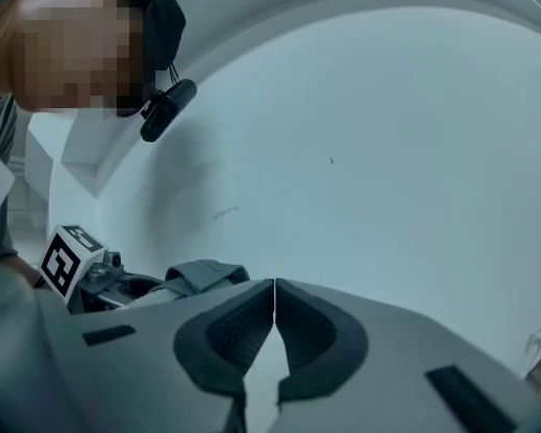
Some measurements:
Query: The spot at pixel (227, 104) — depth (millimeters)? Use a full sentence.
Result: The distance between the camera and the spot at pixel (227, 104) comes out to 234 millimetres.
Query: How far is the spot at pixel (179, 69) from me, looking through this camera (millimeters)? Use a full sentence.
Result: The scene depth at the spot at pixel (179, 69) is 274 millimetres.
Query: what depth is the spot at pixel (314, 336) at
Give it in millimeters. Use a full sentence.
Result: The spot at pixel (314, 336) lies at roughly 72 millimetres from the camera.
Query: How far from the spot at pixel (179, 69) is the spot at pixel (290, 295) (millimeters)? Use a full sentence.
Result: Taking depth into account, the spot at pixel (290, 295) and the spot at pixel (179, 69) are 514 millimetres apart.
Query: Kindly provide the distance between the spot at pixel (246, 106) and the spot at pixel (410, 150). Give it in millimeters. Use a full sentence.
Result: The spot at pixel (246, 106) and the spot at pixel (410, 150) are 253 millimetres apart.
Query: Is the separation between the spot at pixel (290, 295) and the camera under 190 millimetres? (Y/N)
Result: Y
